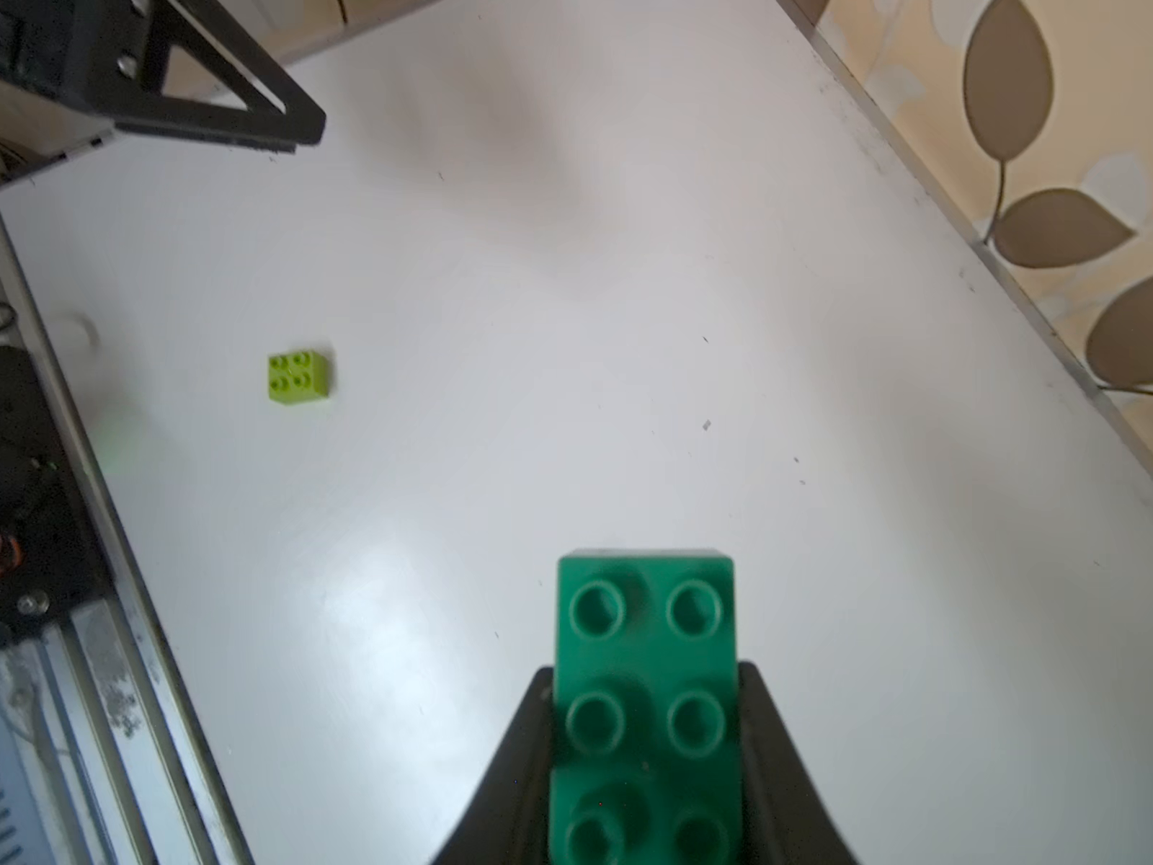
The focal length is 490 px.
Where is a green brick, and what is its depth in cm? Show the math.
Location: (648, 752)
Edges: (555, 707), (736, 707)
Apparent size = 736 - 555 = 181 px
Physical size ≈ 2.9 cm
Depth = focal length · physical size / apparent size = 490 · 2.9 / 181 = 7.9 cm
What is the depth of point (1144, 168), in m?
0.316
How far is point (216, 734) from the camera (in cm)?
32.6
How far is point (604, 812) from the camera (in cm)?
7.3
